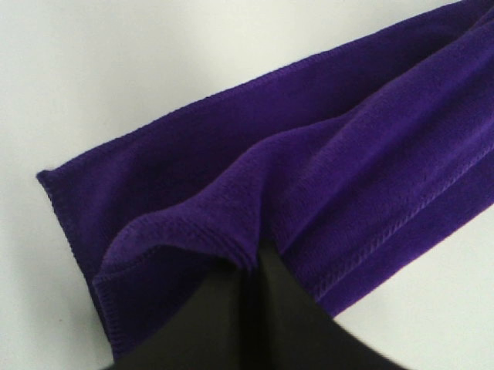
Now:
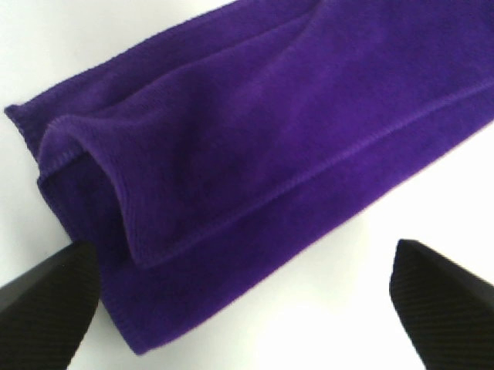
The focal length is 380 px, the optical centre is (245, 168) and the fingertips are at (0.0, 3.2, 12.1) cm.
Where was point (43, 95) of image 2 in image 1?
[73, 162]
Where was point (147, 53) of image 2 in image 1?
[171, 126]
